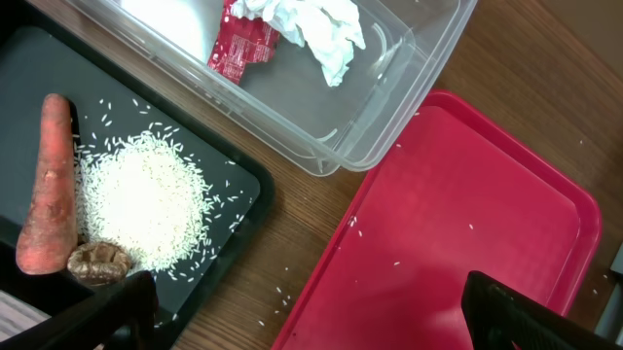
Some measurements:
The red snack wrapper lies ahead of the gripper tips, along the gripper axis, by twenty-four centimetres.
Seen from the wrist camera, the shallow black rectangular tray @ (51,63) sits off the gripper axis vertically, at four centimetres up.
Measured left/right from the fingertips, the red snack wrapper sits six centimetres left.
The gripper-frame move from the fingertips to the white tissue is one centimetre right, seven centimetres up and twenty-five centimetres forward.
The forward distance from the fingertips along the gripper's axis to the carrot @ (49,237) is twelve centimetres.
